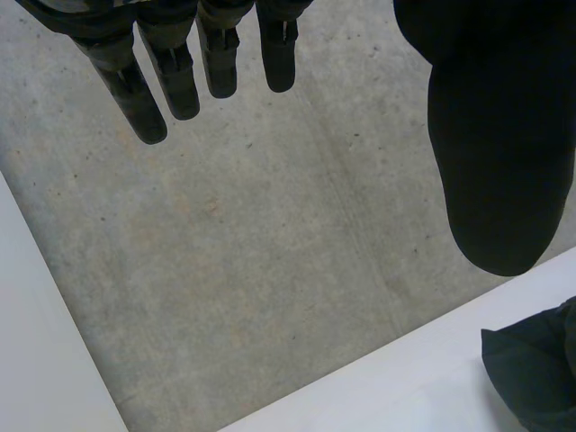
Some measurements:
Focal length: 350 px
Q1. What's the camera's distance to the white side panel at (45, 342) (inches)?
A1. approx. 21.7in

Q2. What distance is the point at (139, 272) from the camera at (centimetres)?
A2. approx. 67.0cm

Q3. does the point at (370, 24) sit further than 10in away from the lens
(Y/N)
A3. Y

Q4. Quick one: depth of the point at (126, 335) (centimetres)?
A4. approx. 66.8cm

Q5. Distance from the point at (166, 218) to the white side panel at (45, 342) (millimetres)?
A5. approx. 275mm

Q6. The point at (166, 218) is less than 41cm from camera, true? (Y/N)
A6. N

